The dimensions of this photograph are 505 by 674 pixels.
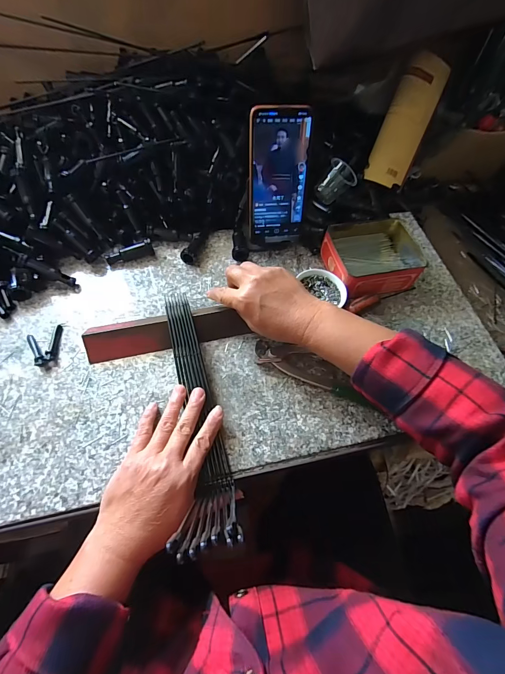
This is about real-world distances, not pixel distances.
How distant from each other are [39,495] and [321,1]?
0.666 m

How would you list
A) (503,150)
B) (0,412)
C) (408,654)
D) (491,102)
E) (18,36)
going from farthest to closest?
(503,150)
(491,102)
(18,36)
(0,412)
(408,654)

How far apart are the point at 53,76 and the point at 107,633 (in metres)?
0.700

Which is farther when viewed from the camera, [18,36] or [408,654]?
[18,36]

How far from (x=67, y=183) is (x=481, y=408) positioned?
557mm

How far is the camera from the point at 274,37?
1.718 feet

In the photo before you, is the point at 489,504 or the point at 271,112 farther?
the point at 271,112

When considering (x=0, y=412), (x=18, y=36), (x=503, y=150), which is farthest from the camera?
(x=503, y=150)

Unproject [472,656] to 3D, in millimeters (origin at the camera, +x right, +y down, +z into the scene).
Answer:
(115, 167, 173)

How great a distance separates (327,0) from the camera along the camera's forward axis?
1.381 feet

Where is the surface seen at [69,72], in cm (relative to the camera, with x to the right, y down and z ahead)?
(-27.8, -40.3, 50.3)

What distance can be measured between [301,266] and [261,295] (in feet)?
0.567

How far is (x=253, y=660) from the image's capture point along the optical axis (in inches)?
9.31

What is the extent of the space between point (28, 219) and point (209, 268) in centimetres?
24.5

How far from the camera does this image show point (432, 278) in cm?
51.1

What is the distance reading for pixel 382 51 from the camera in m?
0.473

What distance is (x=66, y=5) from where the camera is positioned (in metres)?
0.449

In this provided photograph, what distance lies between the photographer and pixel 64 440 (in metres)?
0.351

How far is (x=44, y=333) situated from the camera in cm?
40.9

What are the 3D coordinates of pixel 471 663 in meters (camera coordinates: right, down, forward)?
(0.114, 0.170, 0.172)

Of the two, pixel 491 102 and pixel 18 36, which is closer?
pixel 18 36

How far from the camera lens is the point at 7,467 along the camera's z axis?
0.334m

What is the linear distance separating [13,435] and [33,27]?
54.5 centimetres
